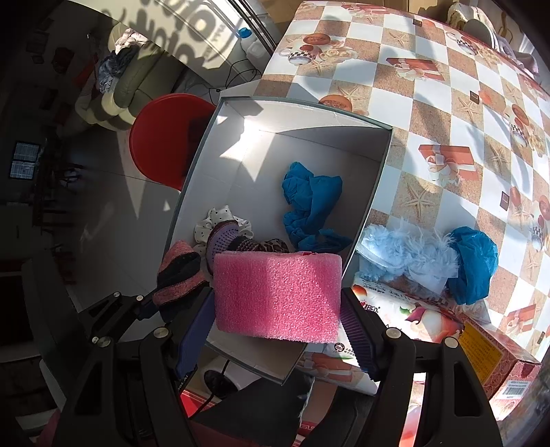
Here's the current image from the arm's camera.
The range from the camera to the spot at (316,336) is 10.2 centimeters.
The spot at (399,247) sits 21.0 centimeters from the camera.
Judging by eye, the spot at (305,263) is 10.3 centimeters from the camera.
The z-distance from the camera to the spot at (122,187) is 138.0 centimeters.
